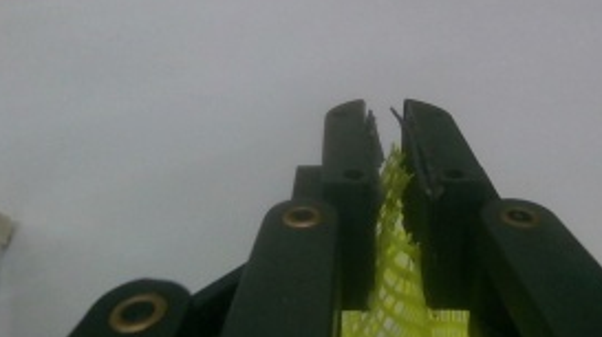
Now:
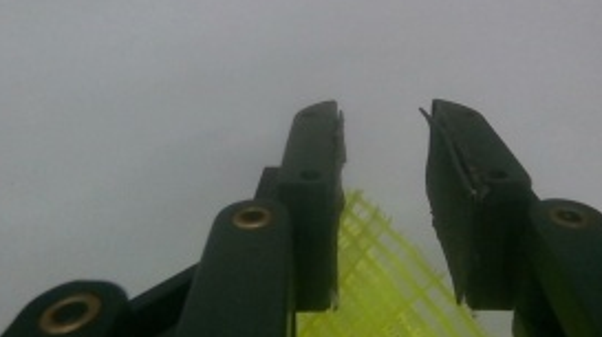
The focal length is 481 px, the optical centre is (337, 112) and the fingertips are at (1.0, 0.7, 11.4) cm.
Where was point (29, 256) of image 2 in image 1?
[127, 270]
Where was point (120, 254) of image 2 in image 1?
[197, 261]
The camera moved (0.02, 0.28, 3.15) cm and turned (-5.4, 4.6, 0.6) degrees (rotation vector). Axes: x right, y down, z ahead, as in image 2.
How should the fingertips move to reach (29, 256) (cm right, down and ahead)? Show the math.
Match in image 1: (127, 270)
Lens distortion: small
With the camera's turn undone = (127, 270) rotated by (5.4, -4.6, -0.6) degrees = (87, 229)
Parallax in x = 87 - 29 = 58 px
Pixels from centre = 87 - 337 = -250 px
Depth = (focal length * move right - pixels from centre * move ahead) / parallax = (481 * 0.02 - (-250) * 3.15) / 58 = (9.62 - (-787.5)) / 58 = 797.12 / 58 = 13.7 cm
Right of the camera = (x - centre x) * depth / focal length = (29 - 337) * 13.7 / 481 = -8.8 cm
Down from the camera = (y - centre y) * depth / focal length = (256 - 112) * 13.7 / 481 = 4.1 cm
Offset = (right, down, depth) - fingertips = (-8.8, 4.1, 13.7) - (1.0, 0.7, 11.4) = (-9.8, 3.4, 2.3) cm
Between the fingers? no
